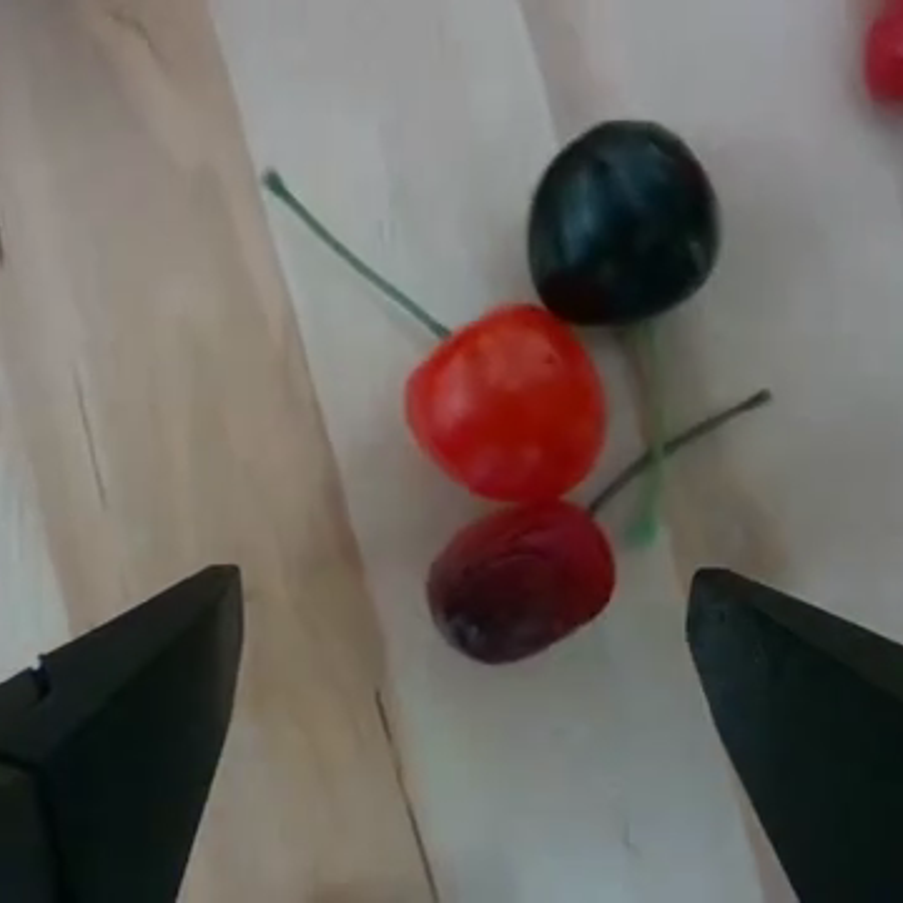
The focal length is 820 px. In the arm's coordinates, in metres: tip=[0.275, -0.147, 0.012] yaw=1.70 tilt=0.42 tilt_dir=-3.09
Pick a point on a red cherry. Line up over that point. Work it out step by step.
Red cherry: at (525, 568)
Spot straight below the gripper: (470, 600)
Error right in the picture ≈ 0.006 m
Error up in the picture ≈ 0.004 m
Picture right, in the arm's axes = (cos(yaw), sin(yaw)) = (cos(1.70), sin(1.70)) = (-0.129, 0.992)
Picture up, in the arm's axes = (-sin(yaw), cos(yaw)) = (-0.992, -0.129)
Move = error right · picture right + error up · picture up = 0.006 · (-0.129, 0.992) + 0.004 · (-0.992, -0.129) = (-0.005, 0.005) m
New position = tip + move = (0.275, -0.147) + (-0.005, 0.005) = (0.270, -0.142) m
Distance to move = √((-0.005)² + 0.005²) = 0.007 m
Lined up before the move (within 0.02 m)? 0.007 < 0.02, so yes
